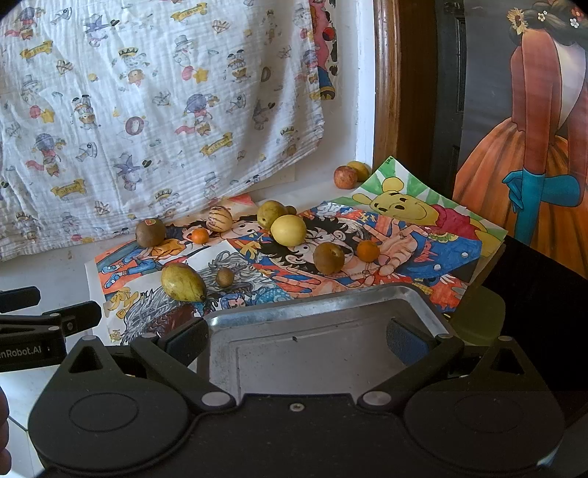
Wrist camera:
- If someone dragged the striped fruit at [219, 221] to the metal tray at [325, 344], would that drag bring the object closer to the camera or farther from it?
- Closer
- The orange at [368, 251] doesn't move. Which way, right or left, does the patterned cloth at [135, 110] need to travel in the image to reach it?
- Right
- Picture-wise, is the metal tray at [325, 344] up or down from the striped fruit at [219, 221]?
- Down
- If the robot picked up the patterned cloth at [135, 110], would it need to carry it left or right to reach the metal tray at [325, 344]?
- Right
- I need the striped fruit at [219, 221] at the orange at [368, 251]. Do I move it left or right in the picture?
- Right
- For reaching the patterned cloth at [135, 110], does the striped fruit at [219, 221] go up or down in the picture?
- Up
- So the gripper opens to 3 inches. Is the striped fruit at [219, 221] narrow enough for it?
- Yes
